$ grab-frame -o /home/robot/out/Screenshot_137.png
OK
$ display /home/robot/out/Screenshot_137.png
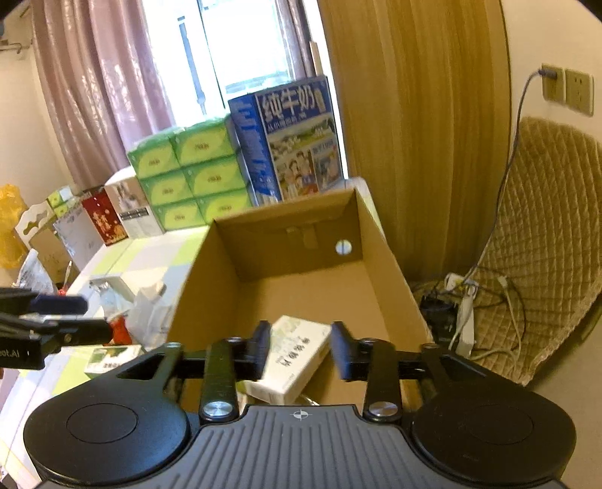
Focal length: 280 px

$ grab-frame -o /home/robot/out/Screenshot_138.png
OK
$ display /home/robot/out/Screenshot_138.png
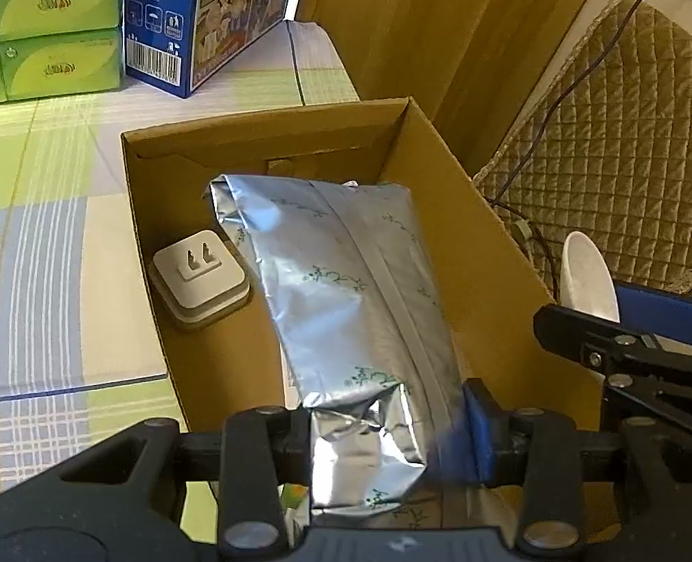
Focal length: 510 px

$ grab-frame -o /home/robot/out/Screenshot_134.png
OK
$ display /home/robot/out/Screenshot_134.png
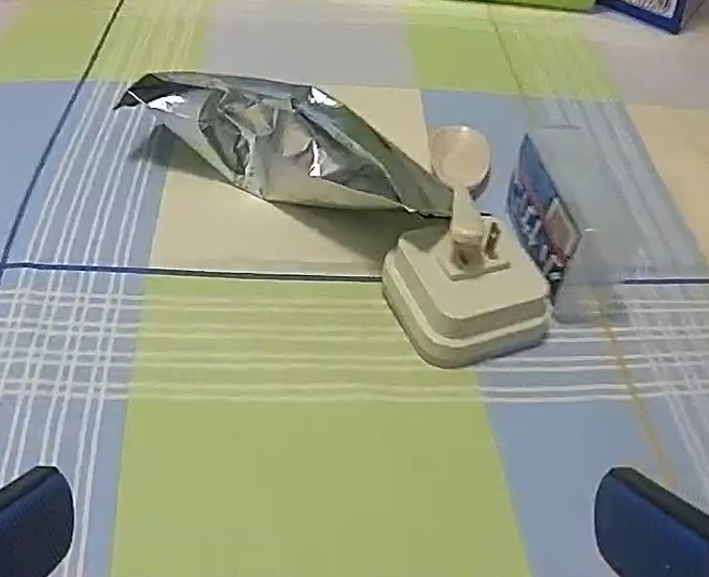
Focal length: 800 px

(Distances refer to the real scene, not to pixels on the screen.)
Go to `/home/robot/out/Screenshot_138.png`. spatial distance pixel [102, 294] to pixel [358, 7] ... 51.6 cm
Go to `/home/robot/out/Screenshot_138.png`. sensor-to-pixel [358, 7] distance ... 64.1 cm
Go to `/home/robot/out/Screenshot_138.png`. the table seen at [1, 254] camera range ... 36.0 cm
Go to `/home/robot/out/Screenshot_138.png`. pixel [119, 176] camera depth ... 43.0 cm
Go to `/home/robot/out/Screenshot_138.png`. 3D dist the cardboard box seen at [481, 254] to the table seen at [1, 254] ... 38.4 cm
